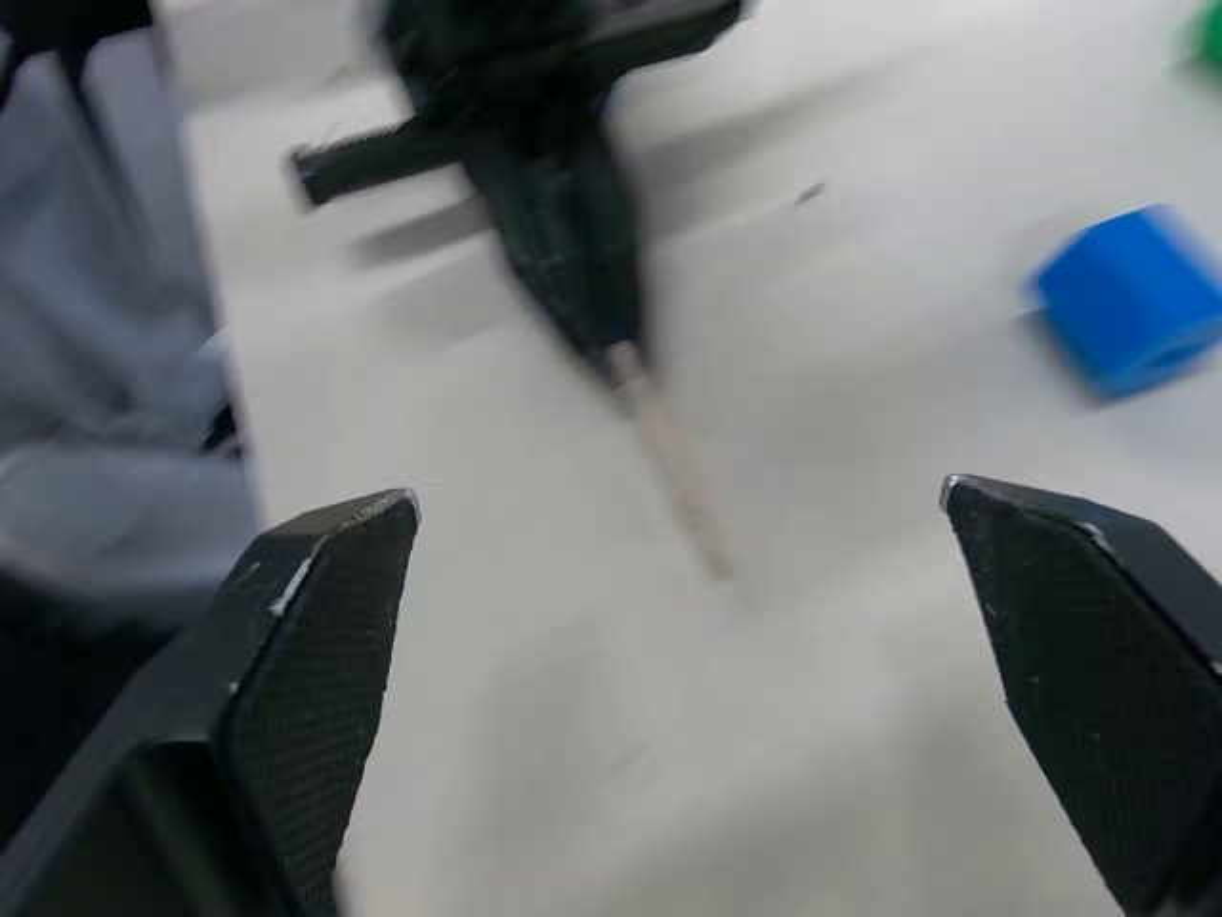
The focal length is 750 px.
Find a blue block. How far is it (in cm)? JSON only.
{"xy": [1131, 295], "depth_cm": 15.1}
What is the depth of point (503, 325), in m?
0.195
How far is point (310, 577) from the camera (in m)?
0.069
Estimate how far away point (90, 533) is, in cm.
36.1
